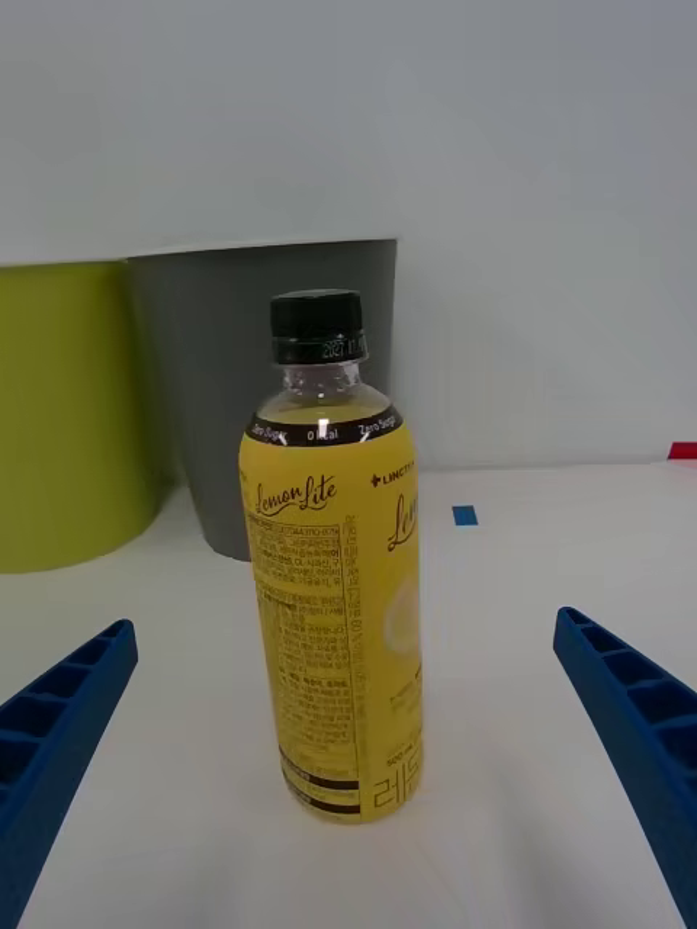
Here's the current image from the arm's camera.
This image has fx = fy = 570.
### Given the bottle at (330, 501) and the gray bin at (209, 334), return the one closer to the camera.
The bottle.

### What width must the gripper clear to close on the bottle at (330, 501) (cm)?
5.8 centimetres.

